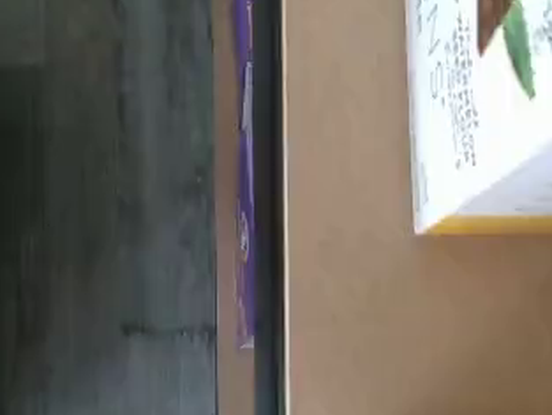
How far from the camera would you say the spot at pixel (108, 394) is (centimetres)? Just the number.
94.5
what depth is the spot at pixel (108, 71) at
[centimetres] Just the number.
100.0
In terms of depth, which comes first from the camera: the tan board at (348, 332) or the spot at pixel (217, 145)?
tan board at (348, 332)
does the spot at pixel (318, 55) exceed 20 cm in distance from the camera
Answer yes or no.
yes
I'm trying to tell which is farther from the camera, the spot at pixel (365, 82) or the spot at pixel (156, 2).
spot at pixel (156, 2)
